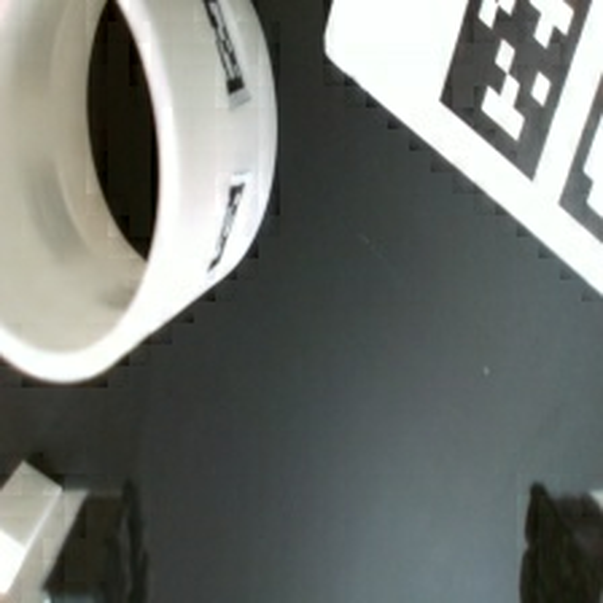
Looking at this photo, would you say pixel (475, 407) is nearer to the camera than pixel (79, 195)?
no
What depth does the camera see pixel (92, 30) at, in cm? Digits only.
18.7
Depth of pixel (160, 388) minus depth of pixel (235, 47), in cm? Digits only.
6.3
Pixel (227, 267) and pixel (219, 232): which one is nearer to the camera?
pixel (219, 232)
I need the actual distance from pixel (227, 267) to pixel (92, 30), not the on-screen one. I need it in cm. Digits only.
8.4
